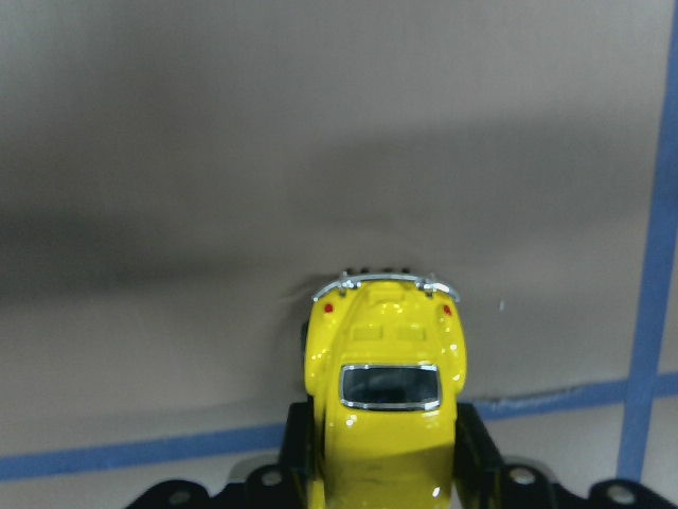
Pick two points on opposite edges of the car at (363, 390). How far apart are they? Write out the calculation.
Actual size ≈ 4.1 cm
Edge pixels: (306, 390), (460, 390)
Size in pixels = 460 - 306 = 154 px
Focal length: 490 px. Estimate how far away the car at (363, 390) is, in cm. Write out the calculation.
Depth = focal length × actual size / size in pixels = 490 × 4.1 / 154 = 13.0 cm
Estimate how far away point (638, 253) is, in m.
0.16
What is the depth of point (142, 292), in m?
0.15
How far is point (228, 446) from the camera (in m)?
0.18
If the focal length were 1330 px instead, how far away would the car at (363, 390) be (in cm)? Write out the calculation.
Depth = focal length × actual size / size in pixels = 1330 × 4.1 / 154 = 35.4 cm
